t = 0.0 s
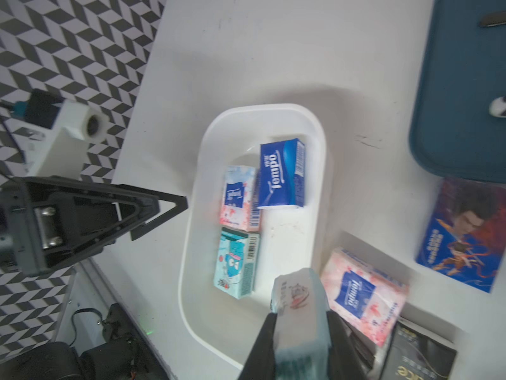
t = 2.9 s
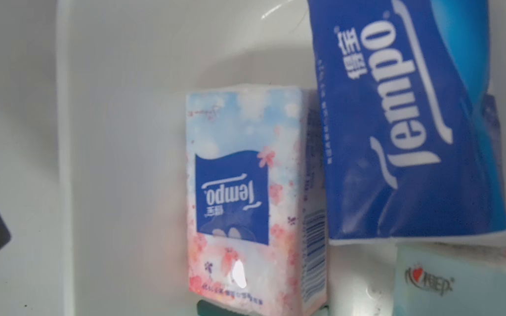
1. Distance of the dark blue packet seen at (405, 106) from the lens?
~8.1 centimeters.
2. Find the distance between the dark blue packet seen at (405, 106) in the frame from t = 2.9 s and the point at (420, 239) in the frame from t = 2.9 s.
~3.3 centimeters.
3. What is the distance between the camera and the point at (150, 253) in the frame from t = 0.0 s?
~40.6 centimeters.
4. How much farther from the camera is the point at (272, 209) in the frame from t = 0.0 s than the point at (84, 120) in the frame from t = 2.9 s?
15.5 centimeters.
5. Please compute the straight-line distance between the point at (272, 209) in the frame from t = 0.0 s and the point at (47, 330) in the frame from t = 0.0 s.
~70.9 centimeters.
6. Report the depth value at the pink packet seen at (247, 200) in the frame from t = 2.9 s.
~11.0 centimeters.
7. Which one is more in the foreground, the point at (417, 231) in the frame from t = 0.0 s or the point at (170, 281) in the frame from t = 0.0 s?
The point at (417, 231) in the frame from t = 0.0 s.
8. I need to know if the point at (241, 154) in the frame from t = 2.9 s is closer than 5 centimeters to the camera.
No.
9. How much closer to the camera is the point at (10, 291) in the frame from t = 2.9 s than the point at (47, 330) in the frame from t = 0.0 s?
34.7 centimeters.
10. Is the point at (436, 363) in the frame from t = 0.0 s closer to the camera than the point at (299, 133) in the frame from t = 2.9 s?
No.
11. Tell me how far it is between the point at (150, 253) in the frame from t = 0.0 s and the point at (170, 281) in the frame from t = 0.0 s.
~6.9 centimeters.
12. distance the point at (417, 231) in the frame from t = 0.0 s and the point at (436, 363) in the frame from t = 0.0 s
~9.8 centimeters.
